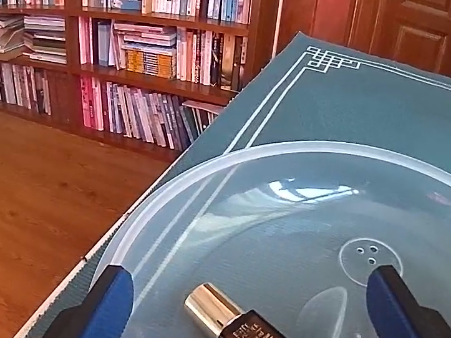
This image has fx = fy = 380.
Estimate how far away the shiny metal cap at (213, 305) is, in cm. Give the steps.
Actual size ≈ 1.7 cm
Edges: (196, 323), (225, 294)
Apparent size = √((225 - 196)² + (323 - 294)²) = 41 px
Depth = focal length × actual size / apparent size = 380 × 1.7 / 41 = 15.8 cm
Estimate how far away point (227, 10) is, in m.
1.20
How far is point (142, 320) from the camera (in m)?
0.15
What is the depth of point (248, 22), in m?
1.17
